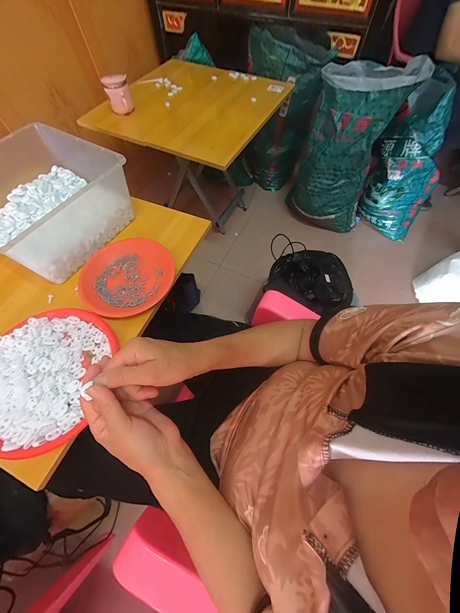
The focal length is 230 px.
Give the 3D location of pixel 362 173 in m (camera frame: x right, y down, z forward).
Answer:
(0.533, -0.534, 0.914)

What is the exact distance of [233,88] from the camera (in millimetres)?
911

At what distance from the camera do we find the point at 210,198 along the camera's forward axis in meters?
1.303

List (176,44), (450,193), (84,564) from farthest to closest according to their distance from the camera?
(450,193), (176,44), (84,564)

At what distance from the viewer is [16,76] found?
0.687m

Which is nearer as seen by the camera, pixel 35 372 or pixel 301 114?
pixel 35 372

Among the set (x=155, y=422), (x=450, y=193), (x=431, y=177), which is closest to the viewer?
(x=155, y=422)

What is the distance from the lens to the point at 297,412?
0.936 feet

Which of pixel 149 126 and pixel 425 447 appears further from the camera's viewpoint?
pixel 149 126

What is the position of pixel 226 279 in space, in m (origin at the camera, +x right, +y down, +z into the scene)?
(-0.014, -0.127, 1.072)

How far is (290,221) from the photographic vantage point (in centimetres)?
119.6

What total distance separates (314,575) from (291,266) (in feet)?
2.045

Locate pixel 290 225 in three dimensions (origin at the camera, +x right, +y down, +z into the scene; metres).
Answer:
(0.321, -0.427, 1.205)

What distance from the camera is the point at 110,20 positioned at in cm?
80.6

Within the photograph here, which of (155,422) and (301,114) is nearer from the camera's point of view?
(155,422)

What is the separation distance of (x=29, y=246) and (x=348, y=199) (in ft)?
3.727

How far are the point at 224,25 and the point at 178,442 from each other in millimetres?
1337

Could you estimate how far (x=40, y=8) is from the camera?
66.4 centimetres

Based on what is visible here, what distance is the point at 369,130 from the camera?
743 mm

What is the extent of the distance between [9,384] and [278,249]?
646mm

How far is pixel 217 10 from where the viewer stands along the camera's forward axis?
809 mm

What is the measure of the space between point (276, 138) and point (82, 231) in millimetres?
1017

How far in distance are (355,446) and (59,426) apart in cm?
41.4
